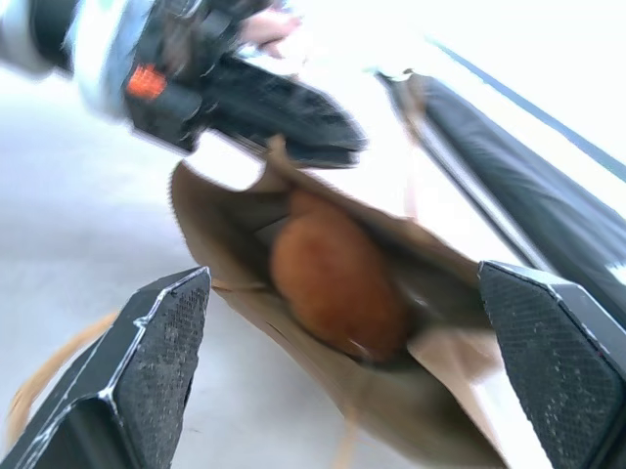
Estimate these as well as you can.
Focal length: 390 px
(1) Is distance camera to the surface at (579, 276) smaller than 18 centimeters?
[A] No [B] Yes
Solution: [A] No
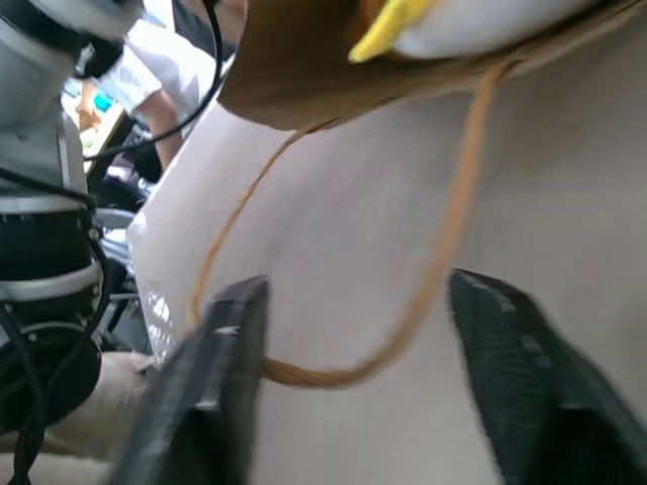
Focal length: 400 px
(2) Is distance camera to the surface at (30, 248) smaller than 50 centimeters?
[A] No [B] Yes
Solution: [B] Yes
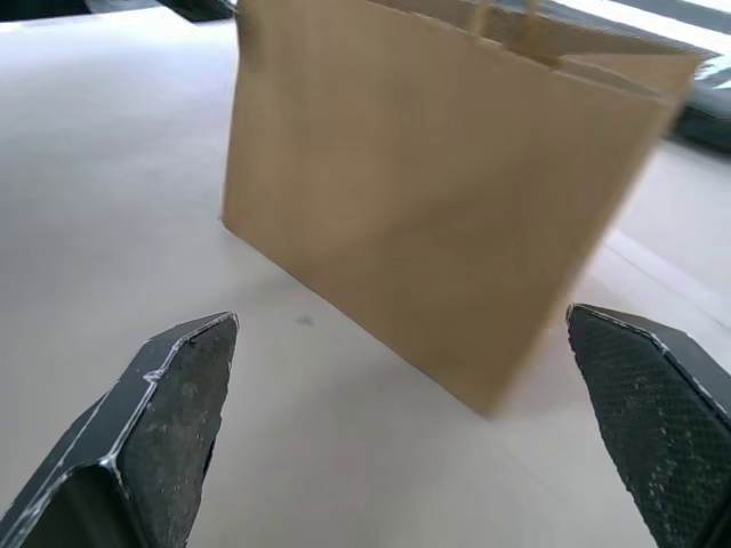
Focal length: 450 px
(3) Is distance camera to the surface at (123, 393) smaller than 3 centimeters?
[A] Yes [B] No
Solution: [B] No
